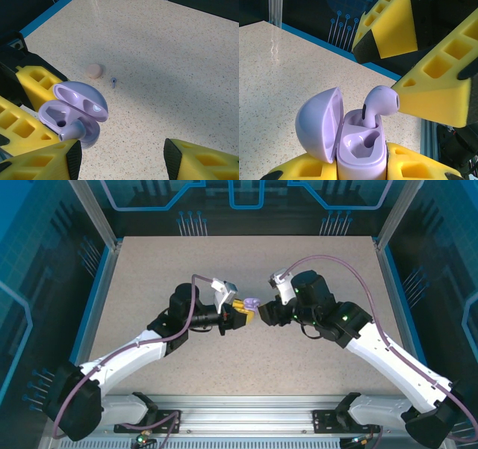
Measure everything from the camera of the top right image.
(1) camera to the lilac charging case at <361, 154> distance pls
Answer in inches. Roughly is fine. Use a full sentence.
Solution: Measured from the camera, the lilac charging case at <361, 154> is 3 inches away.
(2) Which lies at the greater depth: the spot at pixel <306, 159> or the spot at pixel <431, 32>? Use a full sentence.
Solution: Given the spot at pixel <306, 159> and the spot at pixel <431, 32>, the farther one from the lens is the spot at pixel <431, 32>.
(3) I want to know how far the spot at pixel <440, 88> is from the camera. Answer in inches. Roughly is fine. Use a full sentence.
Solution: The spot at pixel <440, 88> has a depth from the camera of 3 inches.
